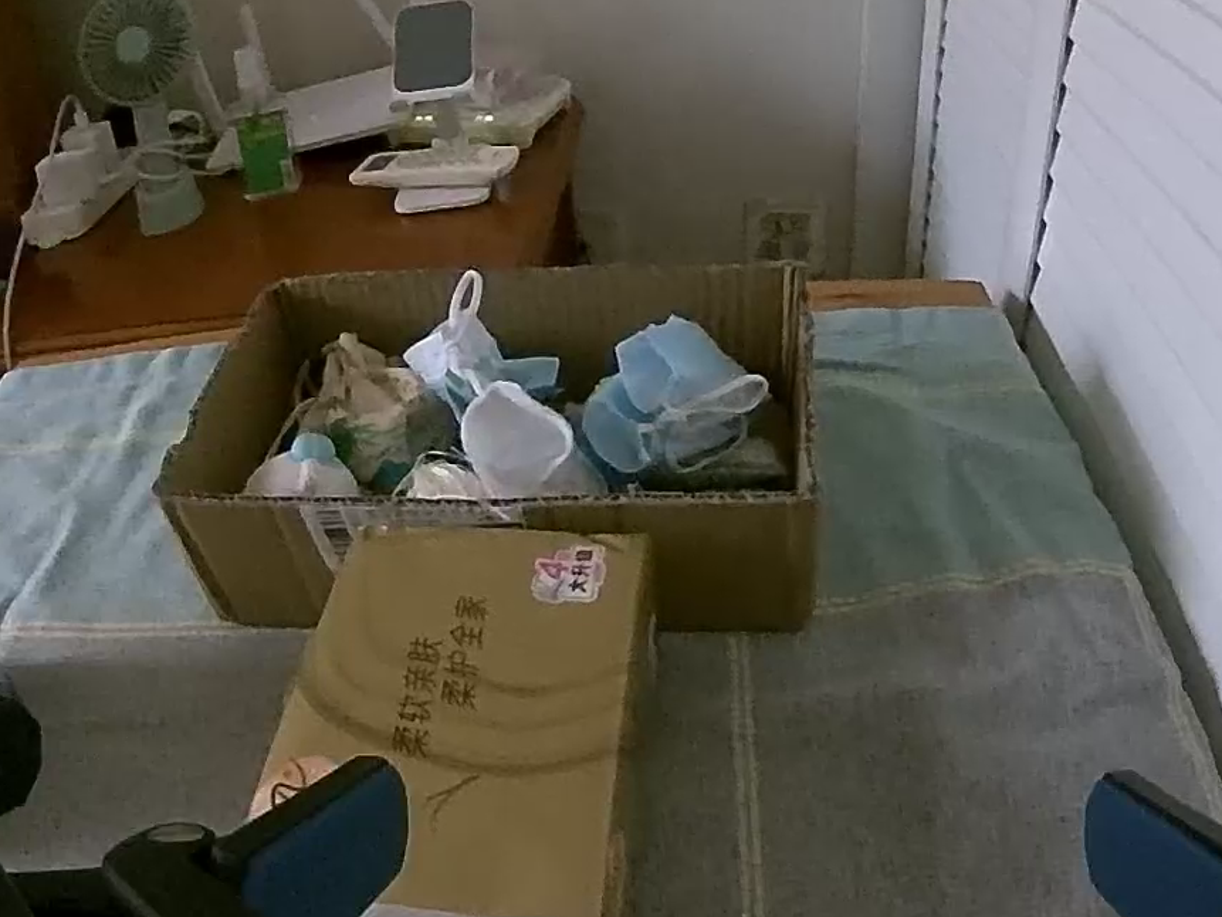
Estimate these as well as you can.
**To tow the wooden nightstand at x=112, y=288 closer to the centre of the photo, which side of it should the rope be tied to, right or left?**
right

**Which direction, right or left, in the image should the pale-blue face mask at x=680, y=398 be carried to place it onto the wooden nightstand at x=112, y=288?**
left

**Leaving out the nearer of the wooden nightstand at x=112, y=288 and the pale-blue face mask at x=680, y=398 to the camera, is the pale-blue face mask at x=680, y=398 the one left?**
no

**Raising the minimum range of a depth filter until one of the wooden nightstand at x=112, y=288 or the pale-blue face mask at x=680, y=398 is dropped, which goes first?**
the pale-blue face mask

